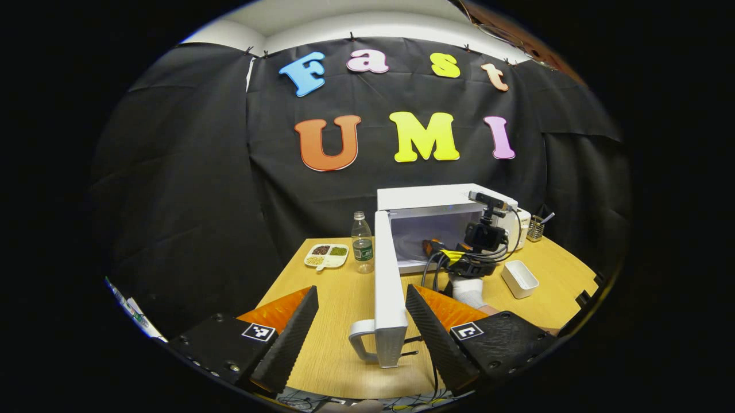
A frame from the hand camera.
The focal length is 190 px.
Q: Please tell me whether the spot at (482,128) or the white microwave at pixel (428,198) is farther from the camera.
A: the spot at (482,128)
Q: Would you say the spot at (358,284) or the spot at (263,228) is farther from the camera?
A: the spot at (263,228)
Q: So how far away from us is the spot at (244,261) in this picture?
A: 66 centimeters
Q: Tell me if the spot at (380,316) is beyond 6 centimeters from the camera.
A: yes
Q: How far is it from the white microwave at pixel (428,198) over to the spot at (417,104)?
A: 62 centimeters
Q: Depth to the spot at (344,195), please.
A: 82 centimeters
